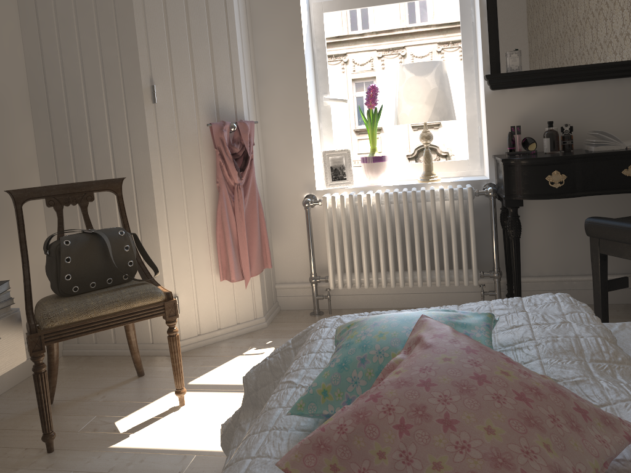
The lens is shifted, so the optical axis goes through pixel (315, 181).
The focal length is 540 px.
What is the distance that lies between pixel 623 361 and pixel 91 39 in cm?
248

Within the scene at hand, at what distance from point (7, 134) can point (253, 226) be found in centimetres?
124

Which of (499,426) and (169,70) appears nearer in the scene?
(499,426)

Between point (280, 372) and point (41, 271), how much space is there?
174 centimetres

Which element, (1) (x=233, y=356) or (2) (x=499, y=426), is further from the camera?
(1) (x=233, y=356)

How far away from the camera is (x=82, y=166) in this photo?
266cm

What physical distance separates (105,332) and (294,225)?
1.14 m

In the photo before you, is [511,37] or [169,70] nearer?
[169,70]

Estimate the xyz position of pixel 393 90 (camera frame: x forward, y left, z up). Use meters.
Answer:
(3.21, -0.46, 0.54)

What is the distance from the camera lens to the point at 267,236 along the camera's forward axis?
9.55 ft

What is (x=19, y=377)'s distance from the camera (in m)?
2.48

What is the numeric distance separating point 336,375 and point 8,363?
1611mm

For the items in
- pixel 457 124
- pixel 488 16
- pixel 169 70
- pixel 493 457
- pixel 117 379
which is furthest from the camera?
pixel 457 124

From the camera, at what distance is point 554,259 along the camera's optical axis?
2.89 metres

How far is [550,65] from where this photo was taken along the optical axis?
9.15 ft

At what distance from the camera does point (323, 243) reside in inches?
123

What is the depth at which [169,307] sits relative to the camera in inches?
82.7

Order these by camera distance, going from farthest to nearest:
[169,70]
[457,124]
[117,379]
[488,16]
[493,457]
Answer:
[457,124] > [488,16] > [169,70] > [117,379] > [493,457]

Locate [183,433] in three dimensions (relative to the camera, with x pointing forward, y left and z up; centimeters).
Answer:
(192, 46, -89)

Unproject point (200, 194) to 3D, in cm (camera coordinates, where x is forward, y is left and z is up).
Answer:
(273, 58, -6)

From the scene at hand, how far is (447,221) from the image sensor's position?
2.98 m

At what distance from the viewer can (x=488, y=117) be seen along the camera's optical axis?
2.88 m

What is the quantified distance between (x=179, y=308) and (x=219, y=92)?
1.09 m
